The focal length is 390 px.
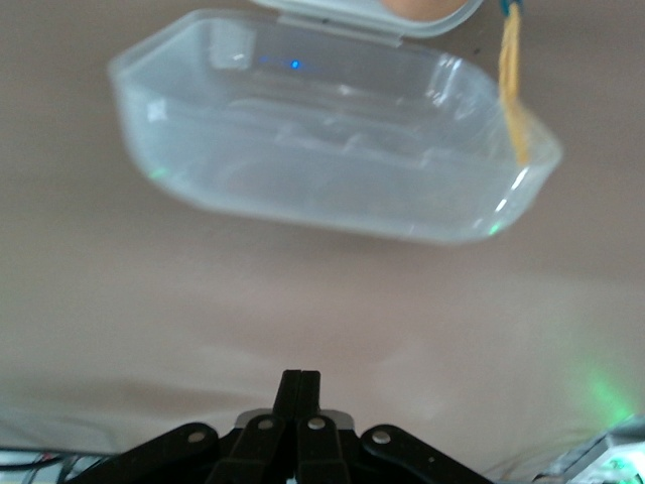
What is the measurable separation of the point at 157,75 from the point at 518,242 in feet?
0.844

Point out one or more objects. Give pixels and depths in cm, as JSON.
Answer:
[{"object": "thin yellow strip", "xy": [514, 91], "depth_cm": 18.2}]

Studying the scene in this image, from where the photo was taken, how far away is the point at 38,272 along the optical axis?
0.301 metres

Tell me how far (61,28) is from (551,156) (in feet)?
0.828

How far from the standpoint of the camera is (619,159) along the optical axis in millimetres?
235

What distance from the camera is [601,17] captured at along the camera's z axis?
179 mm

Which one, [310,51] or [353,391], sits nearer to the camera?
[310,51]

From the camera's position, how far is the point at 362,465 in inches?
4.25

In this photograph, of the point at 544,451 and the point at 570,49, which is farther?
the point at 544,451

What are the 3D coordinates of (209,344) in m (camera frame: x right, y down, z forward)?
(-0.112, 0.094, 0.375)

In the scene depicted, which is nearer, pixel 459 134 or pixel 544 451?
pixel 459 134

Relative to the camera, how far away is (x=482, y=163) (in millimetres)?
213

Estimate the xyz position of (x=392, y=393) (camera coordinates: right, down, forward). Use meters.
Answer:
(0.078, 0.172, 0.455)

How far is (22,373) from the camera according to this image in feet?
1.356

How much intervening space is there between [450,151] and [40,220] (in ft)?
0.884

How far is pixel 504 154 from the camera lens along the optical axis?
0.686ft

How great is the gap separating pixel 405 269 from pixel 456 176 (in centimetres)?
10.6

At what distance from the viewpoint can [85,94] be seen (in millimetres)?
203
